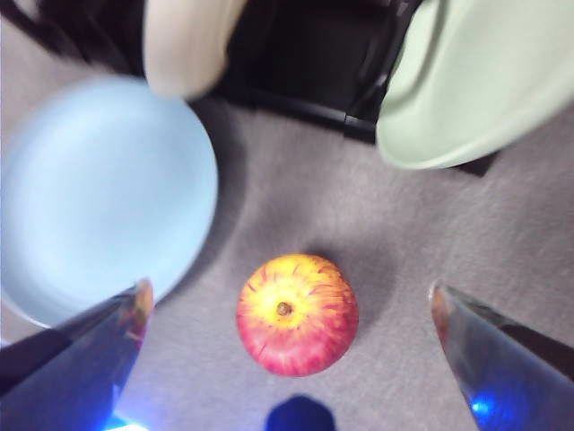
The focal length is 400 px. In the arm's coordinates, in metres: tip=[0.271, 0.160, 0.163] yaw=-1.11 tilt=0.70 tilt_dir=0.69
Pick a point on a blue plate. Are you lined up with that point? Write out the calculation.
Blue plate: at (100, 193)
Spot straight below the gripper: (322, 312)
Error right in the image: about -0.189 m
Error up in the image: about 0.100 m
Image right, in the arm's axes = (cos(yaw), sin(yaw)) = (cos(-1.11), sin(-1.11)) = (0.445, -0.896)
Image up, in the arm's axes = (-sin(yaw), cos(yaw)) = (0.896, 0.445)
Move = error right * image right + error up * image up = -0.189 * (0.445, -0.896) + 0.100 * (0.896, 0.445) = (0.005, 0.214) m
Target = tip + move = (0.271, 0.160) + (0.005, 0.214) = (0.276, 0.374) m
Distance to move = sqrt(0.005^2 + 0.214^2) = 0.214 m
Lined up (within 0.02 m)? 0.214 >= 0.02, so no
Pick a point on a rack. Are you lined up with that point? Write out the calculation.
Rack: at (308, 66)
Spot straight below the gripper: (322, 312)
Error right in the image: about -0.015 m
Error up in the image: about 0.193 m
Image right, in the arm's axes = (cos(yaw), sin(yaw)) = (cos(-1.11), sin(-1.11)) = (0.445, -0.896)
Image up, in the arm's axes = (-sin(yaw), cos(yaw)) = (0.896, 0.445)
Move = error right * image right + error up * image up = -0.015 * (0.445, -0.896) + 0.193 * (0.896, 0.445) = (0.166, 0.099) m
Target = tip + move = (0.271, 0.160) + (0.166, 0.099) = (0.437, 0.259) m
Distance to move = sqrt(0.166^2 + 0.099^2) = 0.193 m
Lined up (within 0.02 m)? 0.193 >= 0.02, so no
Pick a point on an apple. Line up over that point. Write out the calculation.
Apple: at (298, 312)
Spot straight below the gripper: (322, 312)
Error right in the image: about -0.013 m
Error up in the image: about 0.000 m
Image right, in the arm's axes = (cos(yaw), sin(yaw)) = (cos(-1.11), sin(-1.11)) = (0.445, -0.896)
Image up, in the arm's axes = (-sin(yaw), cos(yaw)) = (0.896, 0.445)
Move = error right * image right + error up * image up = -0.013 * (0.445, -0.896) + 0.000 * (0.896, 0.445) = (-0.006, 0.012) m
Target = tip + move = (0.271, 0.160) + (-0.006, 0.012) = (0.265, 0.172) m
Distance to move = sqrt((-0.006)^2 + 0.012^2) = 0.013 m
Lined up before moving (within 0.02 m)? 0.013 < 0.02, so yes
